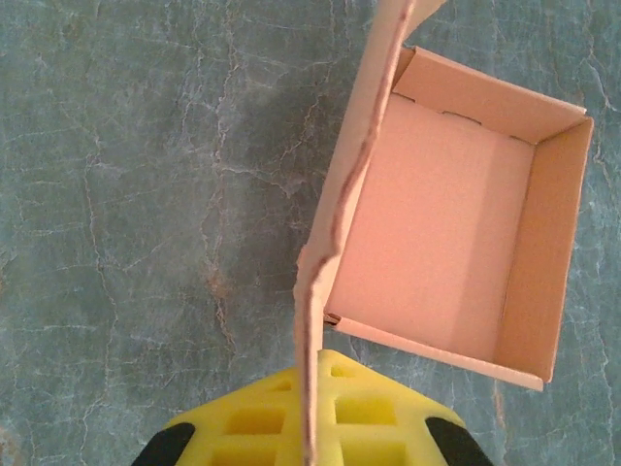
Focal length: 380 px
The distance from the camera to the spot at pixel (413, 156) is 23 cm.
By my estimate, the spot at pixel (105, 163) is 19 cm from the camera.
As for the spot at pixel (499, 354) and the spot at pixel (440, 428), the farther away is the spot at pixel (499, 354).
The estimated depth of the spot at pixel (21, 380) from the camera is 17 cm.
